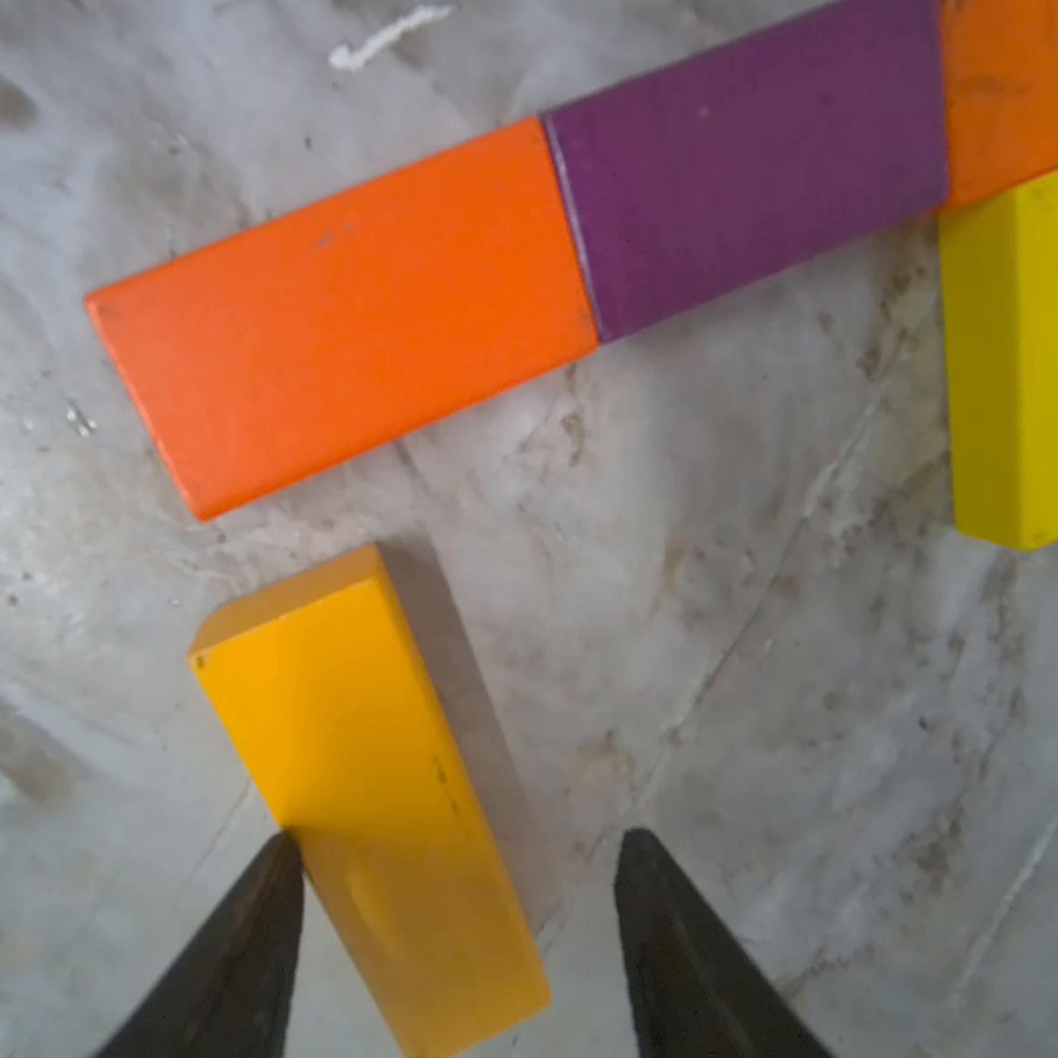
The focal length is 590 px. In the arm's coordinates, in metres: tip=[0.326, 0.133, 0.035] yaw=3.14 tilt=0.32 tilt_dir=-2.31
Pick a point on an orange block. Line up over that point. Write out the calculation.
Orange block: pixel (346, 312)
Spot straight below the gripper: (460, 838)
Error right in the image ≈ -0.016 m
Error up in the image ≈ 0.078 m
Image right, in the arm's axes = (cos(yaw), sin(yaw)) = (cos(3.14), sin(3.14)) = (-1.000, 0.002)
Image up, in the arm's axes = (-sin(yaw), cos(yaw)) = (-0.002, -1.000)
Move = error right · image right + error up · image up = -0.016 · (-1.000, 0.002) + 0.078 · (-0.002, -1.000) = (0.016, -0.078) m
New position = tip + move = (0.326, 0.133) + (0.016, -0.078) = (0.342, 0.055) m
Distance to move = √(0.016² + (-0.078)²) = 0.080 m
Lined up before moving (within 0.02 m)? 0.080 ≥ 0.02, so no
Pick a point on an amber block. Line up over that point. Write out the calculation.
Amber block: pixel (364, 778)
Spot straight below the gripper: (460, 838)
Error right in the image ≈ -0.016 m
Error up in the image ≈ 0.013 m
Image right, in the arm's axes = (cos(yaw), sin(yaw)) = (cos(3.14), sin(3.14)) = (-1.000, 0.002)
Image up, in the arm's axes = (-sin(yaw), cos(yaw)) = (-0.002, -1.000)
Move = error right · image right + error up · image up = -0.016 · (-1.000, 0.002) + 0.013 · (-0.002, -1.000) = (0.016, -0.013) m
New position = tip + move = (0.326, 0.133) + (0.016, -0.013) = (0.342, 0.120) m
Distance to move = √(0.016² + (-0.013)²) = 0.021 m
Lined up before moving (within 0.02 m)? 0.021 ≥ 0.02, so no
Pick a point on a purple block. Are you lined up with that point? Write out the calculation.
Purple block: pixel (747, 182)
Spot straight below the gripper: (460, 838)
Error right in the image ≈ 0.040 m
Error up in the image ≈ 0.096 m
Image right, in the arm's axes = (cos(yaw), sin(yaw)) = (cos(3.14), sin(3.14)) = (-1.000, 0.002)
Image up, in the arm's axes = (-sin(yaw), cos(yaw)) = (-0.002, -1.000)
Move = error right · image right + error up · image up = 0.040 · (-1.000, 0.002) + 0.096 · (-0.002, -1.000) = (-0.040, -0.096) m
New position = tip + move = (0.326, 0.133) + (-0.040, -0.096) = (0.286, 0.037) m
Distance to move = √((-0.040)² + (-0.096)²) = 0.104 m
Lined up (within 0.02 m)? 0.104 ≥ 0.02, so no
